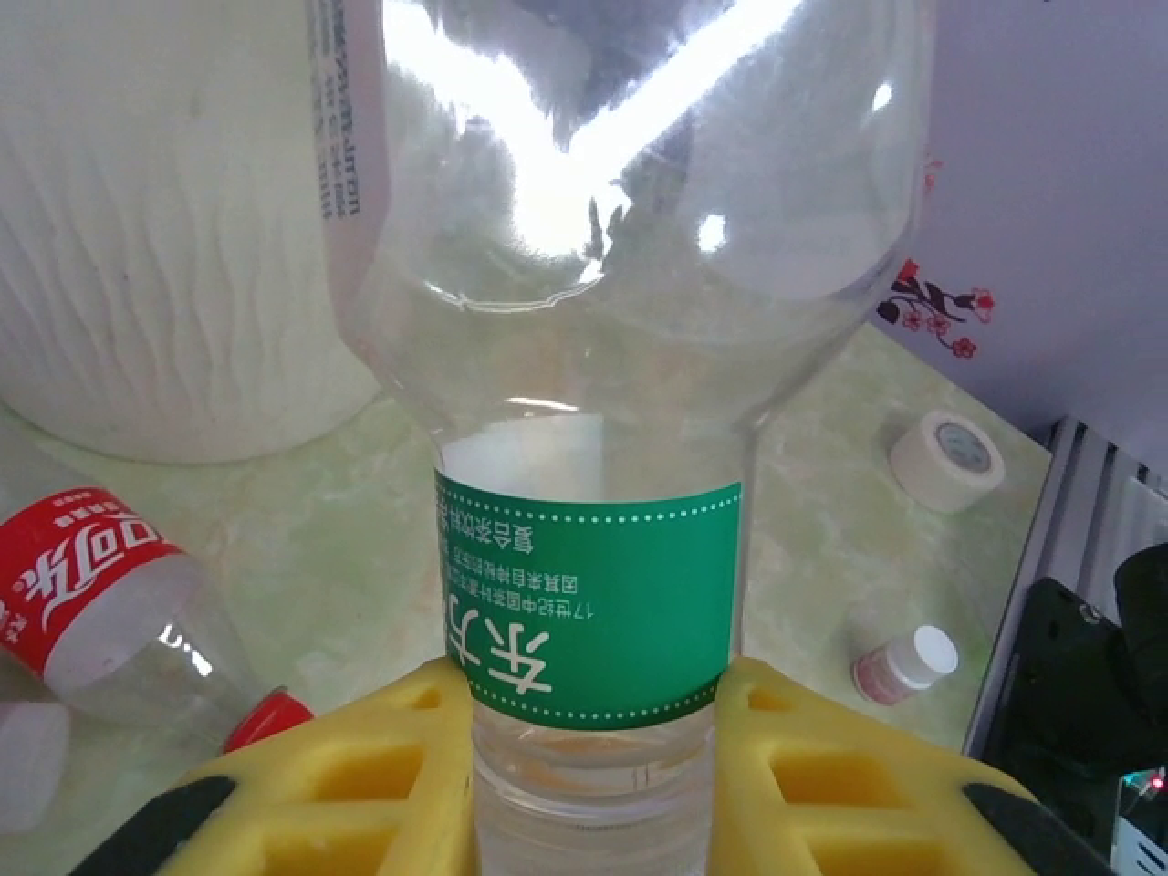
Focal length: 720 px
Does the tape roll at (946, 464) fit in 10 cm of space side to side? Reply YES or NO. YES
Does the green-and-white label fit in 1 cm of space side to side? Reply YES or NO. NO
Say how far the green-and-white label at (590, 612) is from the red-labelled bottle at (115, 615). Measure in cm. 24.3 cm
